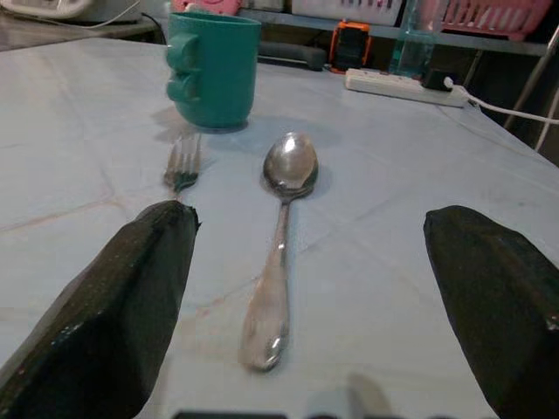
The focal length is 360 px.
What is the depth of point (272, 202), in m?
0.235
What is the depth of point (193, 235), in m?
0.100
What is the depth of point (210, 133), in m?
0.325
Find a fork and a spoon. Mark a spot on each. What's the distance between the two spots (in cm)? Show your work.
Fork: pixel (181, 161), depth ≈ 26.7 cm
Spoon: pixel (281, 219), depth ≈ 21.8 cm
Offset across the image ≈ 8.6 cm
Depth offset = 26.7 − 21.8 = 4.9 cm
Total distance = √(offset across the image² + depth offset²) = √(8.6² + 4.9²) = 9.9 cm
